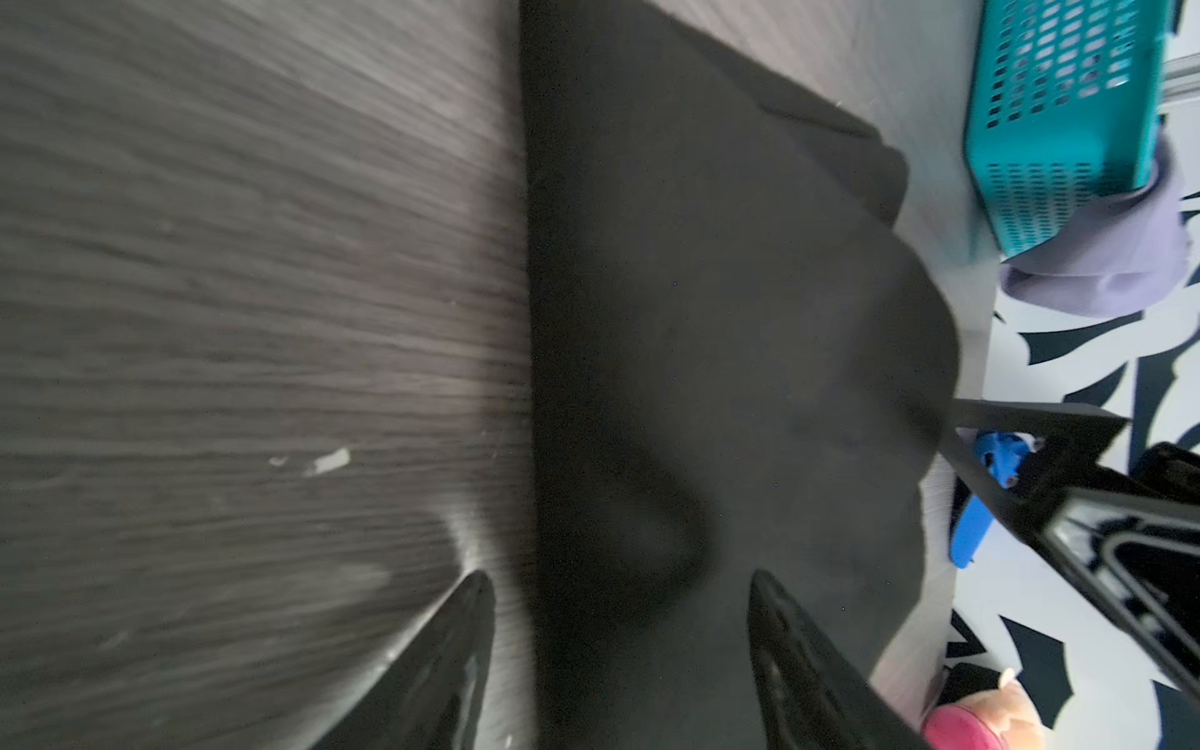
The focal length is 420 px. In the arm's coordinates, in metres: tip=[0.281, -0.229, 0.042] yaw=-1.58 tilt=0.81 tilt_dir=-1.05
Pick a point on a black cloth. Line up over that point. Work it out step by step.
Black cloth: pixel (714, 292)
Where the gripper would land: (556, 561)
Gap right in the image ≈ 0.028 m
Gap up in the image ≈ 0.065 m
Image right, in the arm's axes = (cos(yaw), sin(yaw)) = (cos(-1.58), sin(-1.58)) = (-0.009, -1.000)
Image up, in the arm's axes = (-sin(yaw), cos(yaw)) = (1.000, -0.009)
Move = gap right × image right + gap up × image up = 0.028 × (-0.009, -1.000) + 0.065 × (1.000, -0.009) = (0.065, -0.029) m
New position = tip + move = (0.281, -0.229) + (0.065, -0.029) = (0.346, -0.258) m
Length of the move = √(0.065² + (-0.029)²) = 0.071 m
Lined up before moving (within 0.02 m)? 0.071 ≥ 0.02, so no
